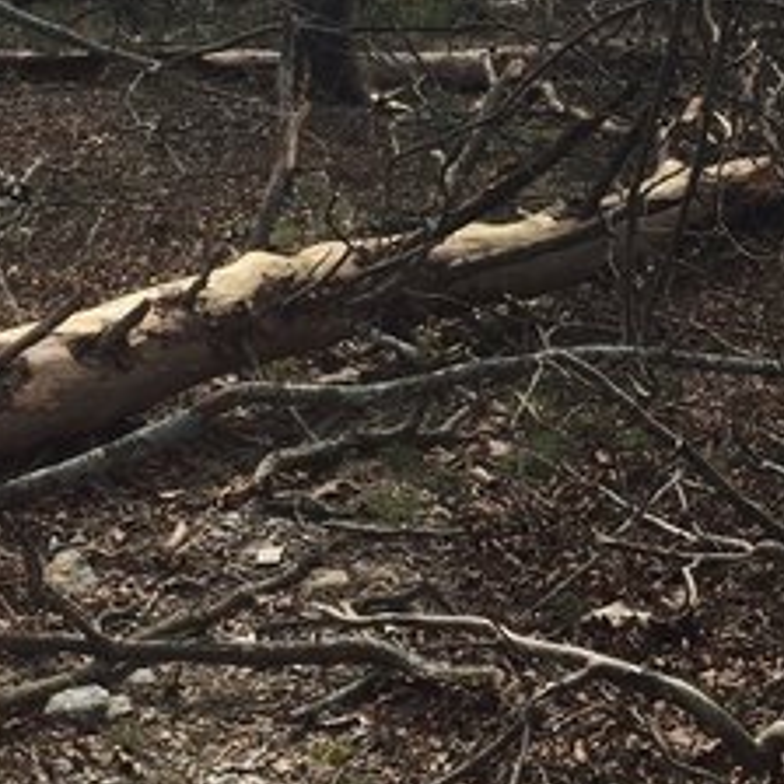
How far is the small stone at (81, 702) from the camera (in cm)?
340.4
